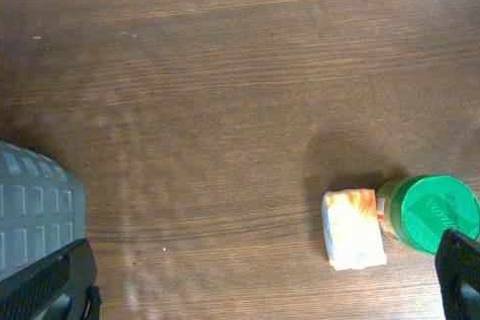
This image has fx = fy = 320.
**How much lateral travel brings the tool tip in line with the grey basket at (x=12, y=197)? Say it as you would aloud.**
Left by nineteen centimetres.

**gripper pushed 30 centimetres where it points... still short of the grey basket? True or false?**
False.

